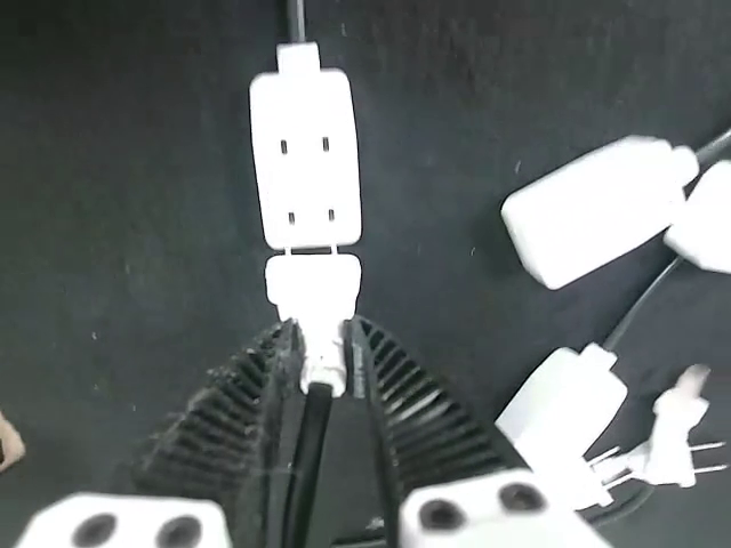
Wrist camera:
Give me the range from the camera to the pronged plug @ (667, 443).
It's 216 mm away.
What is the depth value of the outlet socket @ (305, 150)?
I'd say 147 mm.
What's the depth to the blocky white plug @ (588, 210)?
Close to 158 mm.
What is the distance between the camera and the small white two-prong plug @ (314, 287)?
138 mm from the camera.
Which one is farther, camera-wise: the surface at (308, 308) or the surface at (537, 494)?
That would be the surface at (308, 308).
